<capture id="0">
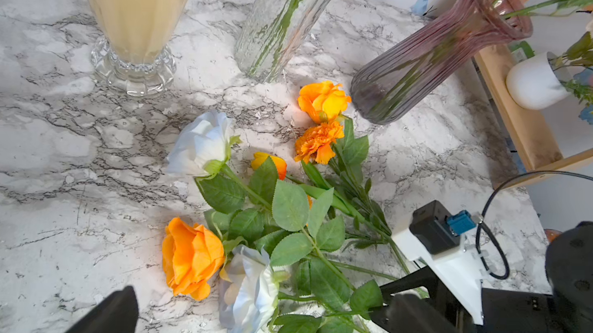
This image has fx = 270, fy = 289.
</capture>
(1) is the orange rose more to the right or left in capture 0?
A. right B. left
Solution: B.
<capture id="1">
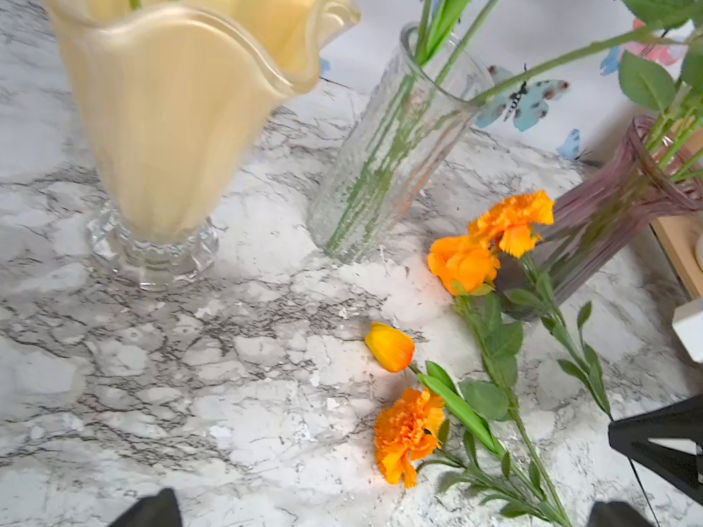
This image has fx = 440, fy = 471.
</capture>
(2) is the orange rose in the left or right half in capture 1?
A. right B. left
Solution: A.
